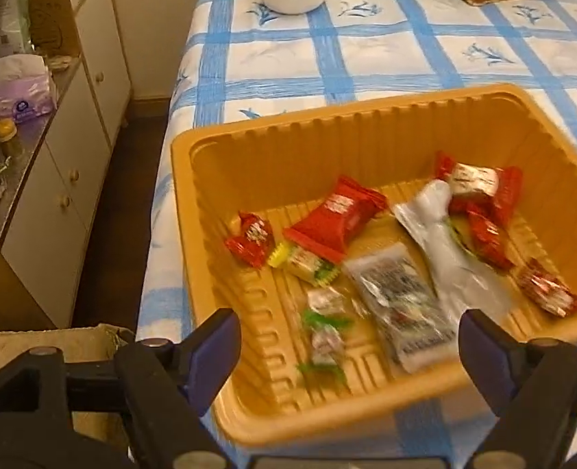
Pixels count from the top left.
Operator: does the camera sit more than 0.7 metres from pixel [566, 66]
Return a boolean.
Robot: false
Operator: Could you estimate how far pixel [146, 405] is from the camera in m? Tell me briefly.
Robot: About 0.078 metres from the camera.
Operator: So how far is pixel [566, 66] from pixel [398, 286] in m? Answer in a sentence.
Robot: It's about 0.395 metres.
